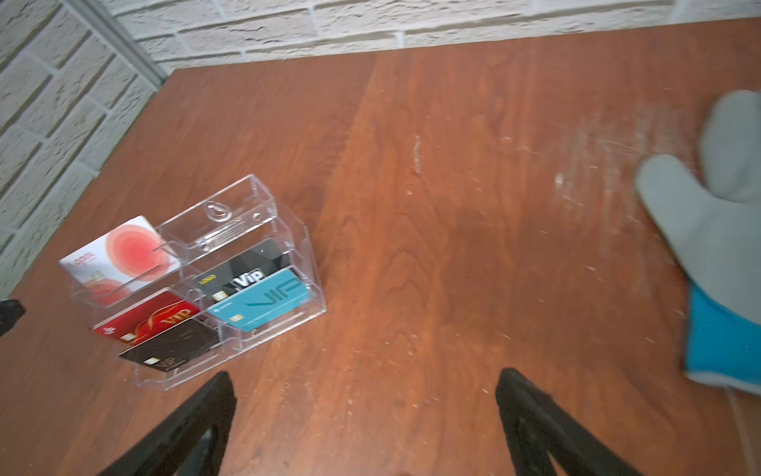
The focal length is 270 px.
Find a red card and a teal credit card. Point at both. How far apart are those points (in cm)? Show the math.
Red card: pixel (162, 309), depth ≈ 25.4 cm
Teal credit card: pixel (278, 293), depth ≈ 25.9 cm
Offset across the image ≈ 10.9 cm
Depth offset = 25.9 - 25.4 = 0.5 cm
Total distance = √(offset across the image² + depth offset²) = √(10.9² + 0.5²) = 10.9 cm
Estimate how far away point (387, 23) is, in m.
0.393
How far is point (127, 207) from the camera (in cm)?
45.3
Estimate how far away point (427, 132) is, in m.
0.328
